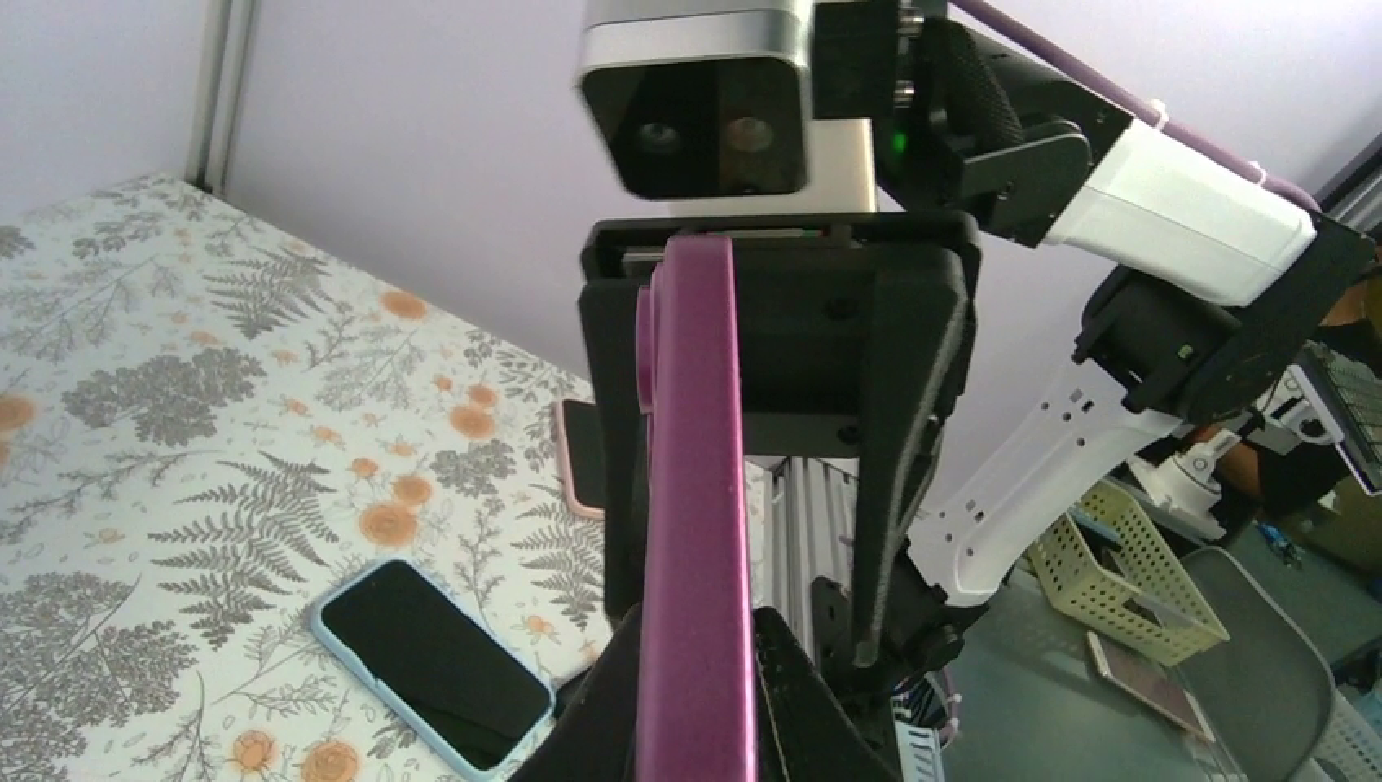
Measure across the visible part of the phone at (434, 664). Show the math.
True span ≈ 14.9 cm
Opposite edges: (347, 583), (518, 743)
Span in the image = √((518 − 347)² + (743 − 583)²) = 234 px
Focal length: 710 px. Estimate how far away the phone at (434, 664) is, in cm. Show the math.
Depth = focal length × true span ÷ span in the image = 710 × 14.9 ÷ 234 = 45.2 cm
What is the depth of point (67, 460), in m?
0.437
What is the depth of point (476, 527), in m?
0.552
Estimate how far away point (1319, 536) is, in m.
4.362
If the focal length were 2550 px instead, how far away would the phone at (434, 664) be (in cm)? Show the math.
Depth = focal length × true span ÷ span in the image = 2550 × 14.9 ÷ 234 = 162.4 cm
